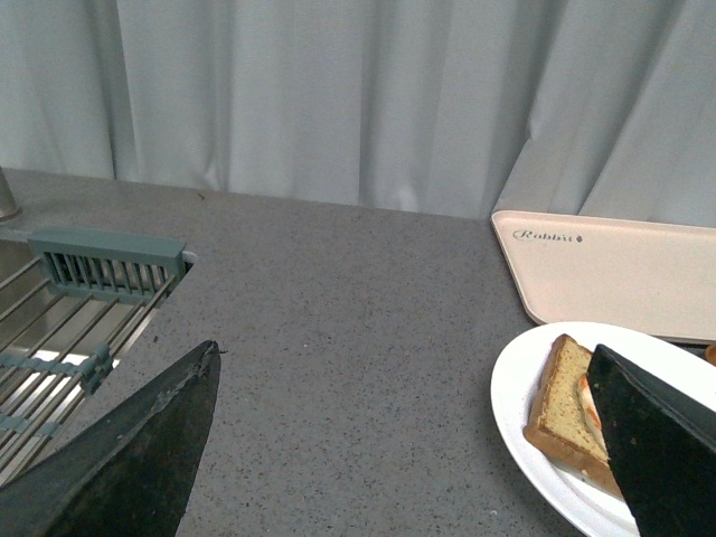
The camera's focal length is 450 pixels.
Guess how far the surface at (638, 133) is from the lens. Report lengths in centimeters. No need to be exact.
roughly 59 cm

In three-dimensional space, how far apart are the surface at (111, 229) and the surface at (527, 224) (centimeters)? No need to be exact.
roughly 59 cm

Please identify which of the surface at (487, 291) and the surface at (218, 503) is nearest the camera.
the surface at (218, 503)

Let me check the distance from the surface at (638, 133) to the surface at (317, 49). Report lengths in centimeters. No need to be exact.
roughly 44 cm

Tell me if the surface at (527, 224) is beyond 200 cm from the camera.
no

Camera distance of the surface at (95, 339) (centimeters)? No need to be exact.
roughly 53 cm

